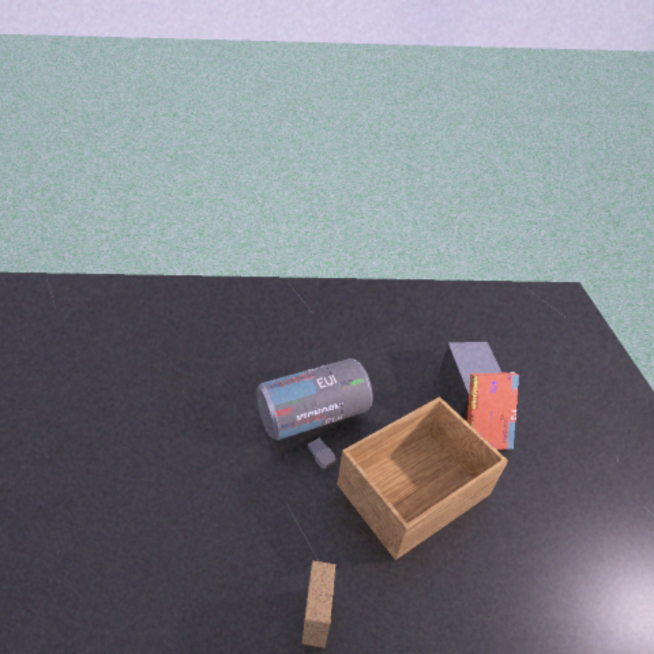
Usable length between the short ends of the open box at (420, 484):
5 in
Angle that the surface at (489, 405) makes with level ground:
58 deg
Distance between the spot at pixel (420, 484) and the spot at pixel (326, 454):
4 in
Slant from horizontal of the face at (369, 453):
90 deg
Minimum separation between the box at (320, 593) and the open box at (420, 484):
3 in
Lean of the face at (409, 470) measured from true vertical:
90 deg
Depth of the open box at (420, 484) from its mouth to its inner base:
2 in
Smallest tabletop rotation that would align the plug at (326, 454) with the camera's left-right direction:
53 deg
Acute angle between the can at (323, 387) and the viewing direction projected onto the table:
62 deg
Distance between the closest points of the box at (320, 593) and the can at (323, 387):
6 in
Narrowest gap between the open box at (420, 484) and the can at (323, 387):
2 in
